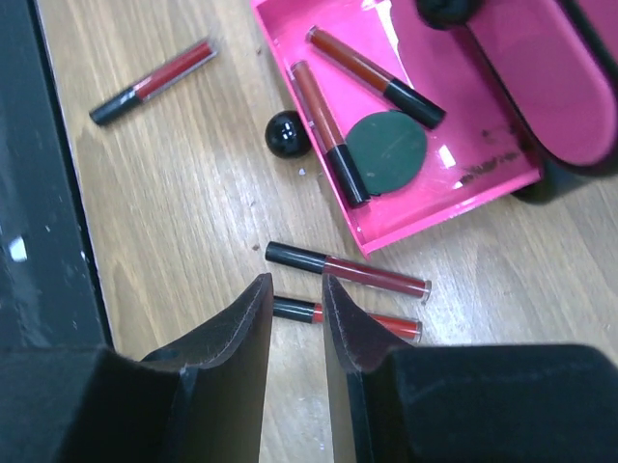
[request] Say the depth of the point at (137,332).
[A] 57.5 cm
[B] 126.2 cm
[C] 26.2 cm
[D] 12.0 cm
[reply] [C] 26.2 cm
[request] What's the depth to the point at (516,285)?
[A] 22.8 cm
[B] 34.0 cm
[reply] [A] 22.8 cm
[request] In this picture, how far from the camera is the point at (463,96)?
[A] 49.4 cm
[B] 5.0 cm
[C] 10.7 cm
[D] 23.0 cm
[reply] [D] 23.0 cm
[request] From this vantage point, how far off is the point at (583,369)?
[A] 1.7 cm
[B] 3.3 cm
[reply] [B] 3.3 cm
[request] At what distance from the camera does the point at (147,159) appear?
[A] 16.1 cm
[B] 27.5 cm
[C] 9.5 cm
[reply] [B] 27.5 cm
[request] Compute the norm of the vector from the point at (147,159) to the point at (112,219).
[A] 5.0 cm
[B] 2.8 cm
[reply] [A] 5.0 cm
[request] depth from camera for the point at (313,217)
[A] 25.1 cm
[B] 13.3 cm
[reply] [A] 25.1 cm
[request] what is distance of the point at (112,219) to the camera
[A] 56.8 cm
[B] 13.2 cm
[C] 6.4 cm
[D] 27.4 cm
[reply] [D] 27.4 cm
